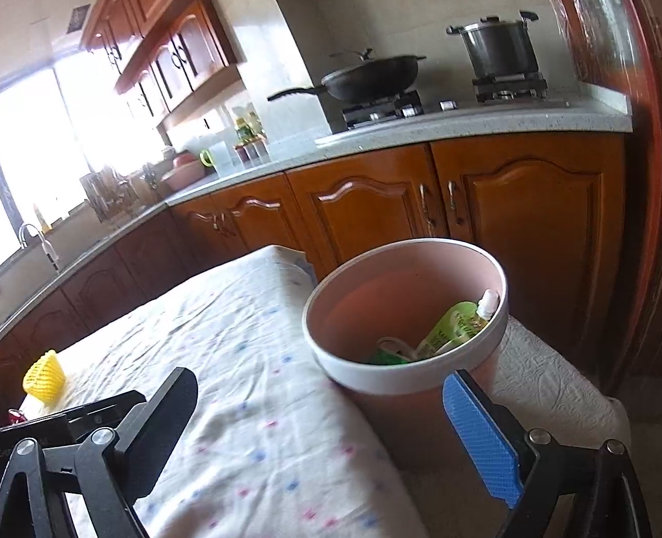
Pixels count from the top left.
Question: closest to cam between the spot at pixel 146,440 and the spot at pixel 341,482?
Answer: The spot at pixel 146,440 is nearer the lens.

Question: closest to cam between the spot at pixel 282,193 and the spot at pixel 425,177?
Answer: The spot at pixel 425,177 is nearer the lens.

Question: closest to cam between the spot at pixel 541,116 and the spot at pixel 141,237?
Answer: The spot at pixel 541,116 is nearer the lens.

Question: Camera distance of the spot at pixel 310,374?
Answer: About 10.3 in from the camera.

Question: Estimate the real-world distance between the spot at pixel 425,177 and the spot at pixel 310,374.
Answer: Close to 22.1 in.

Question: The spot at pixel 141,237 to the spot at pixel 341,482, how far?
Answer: My estimate is 60.9 in.

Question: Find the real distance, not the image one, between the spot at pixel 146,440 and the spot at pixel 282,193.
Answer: roughly 37.0 in

